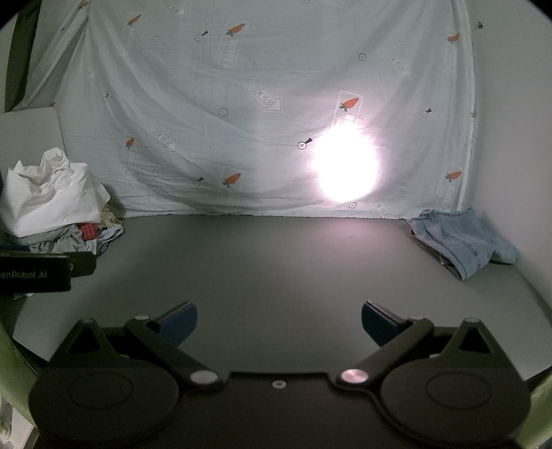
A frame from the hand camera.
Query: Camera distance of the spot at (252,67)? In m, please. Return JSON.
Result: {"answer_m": 0.729}
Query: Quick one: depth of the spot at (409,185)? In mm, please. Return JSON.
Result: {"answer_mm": 883}
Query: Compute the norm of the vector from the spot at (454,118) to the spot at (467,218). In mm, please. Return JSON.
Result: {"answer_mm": 381}
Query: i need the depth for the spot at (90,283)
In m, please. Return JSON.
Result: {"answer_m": 0.556}
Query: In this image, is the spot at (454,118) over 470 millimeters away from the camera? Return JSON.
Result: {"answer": true}
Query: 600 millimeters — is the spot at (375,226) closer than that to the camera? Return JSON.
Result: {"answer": false}
